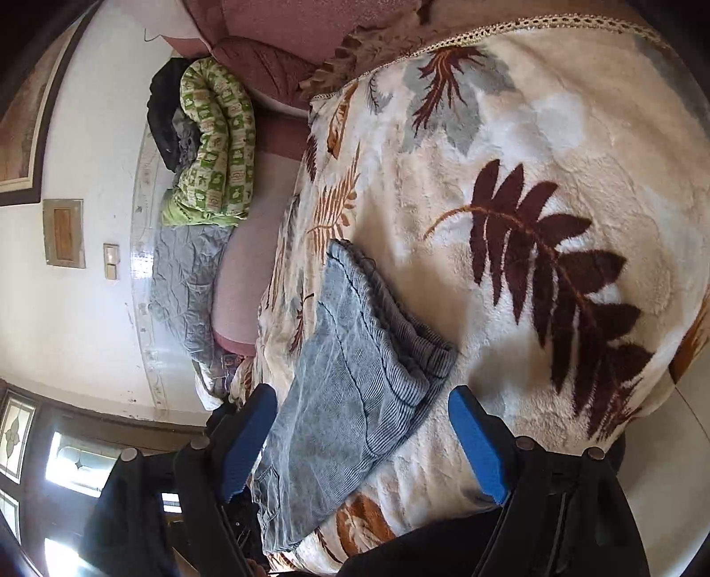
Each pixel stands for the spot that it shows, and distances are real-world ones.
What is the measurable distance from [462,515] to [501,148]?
19.8 cm

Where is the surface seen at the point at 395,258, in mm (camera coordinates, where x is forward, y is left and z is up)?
(186, -25, 38)

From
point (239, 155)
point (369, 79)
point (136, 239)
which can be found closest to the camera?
point (369, 79)

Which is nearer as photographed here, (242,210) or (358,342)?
(358,342)

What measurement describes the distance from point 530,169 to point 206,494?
16.6 cm

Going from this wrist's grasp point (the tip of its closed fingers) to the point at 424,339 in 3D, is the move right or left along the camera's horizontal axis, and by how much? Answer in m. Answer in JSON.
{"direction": "right", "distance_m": 0.034}

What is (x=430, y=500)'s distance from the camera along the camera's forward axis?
0.137 meters

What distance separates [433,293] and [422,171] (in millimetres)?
86

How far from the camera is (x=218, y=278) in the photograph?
0.761 m

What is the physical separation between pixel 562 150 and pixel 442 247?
0.282 feet

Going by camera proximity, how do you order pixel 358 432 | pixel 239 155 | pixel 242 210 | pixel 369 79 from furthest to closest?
pixel 242 210 → pixel 239 155 → pixel 369 79 → pixel 358 432

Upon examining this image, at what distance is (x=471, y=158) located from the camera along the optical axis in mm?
124

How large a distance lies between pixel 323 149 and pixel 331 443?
441mm

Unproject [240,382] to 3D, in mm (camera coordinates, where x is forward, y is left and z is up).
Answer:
(924, 443, -259)

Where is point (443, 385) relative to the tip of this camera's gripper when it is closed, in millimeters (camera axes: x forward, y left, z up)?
(10, -45, -2)

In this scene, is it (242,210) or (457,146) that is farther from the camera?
(242,210)

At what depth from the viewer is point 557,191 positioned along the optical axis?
0.271 feet

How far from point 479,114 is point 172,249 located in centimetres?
89.6

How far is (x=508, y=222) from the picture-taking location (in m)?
0.106

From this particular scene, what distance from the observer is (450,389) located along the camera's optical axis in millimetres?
136

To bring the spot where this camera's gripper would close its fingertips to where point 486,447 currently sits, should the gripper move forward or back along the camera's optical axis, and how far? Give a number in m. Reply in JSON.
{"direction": "back", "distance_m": 0.055}

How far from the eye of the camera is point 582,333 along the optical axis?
0.255 ft

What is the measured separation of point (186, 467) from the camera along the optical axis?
57 mm

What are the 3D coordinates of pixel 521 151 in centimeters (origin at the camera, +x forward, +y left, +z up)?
(9.5, -7.6, 7.6)

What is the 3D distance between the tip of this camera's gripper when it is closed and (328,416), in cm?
11.7

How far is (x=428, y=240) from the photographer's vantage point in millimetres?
156

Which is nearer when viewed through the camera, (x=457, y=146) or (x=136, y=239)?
(x=457, y=146)
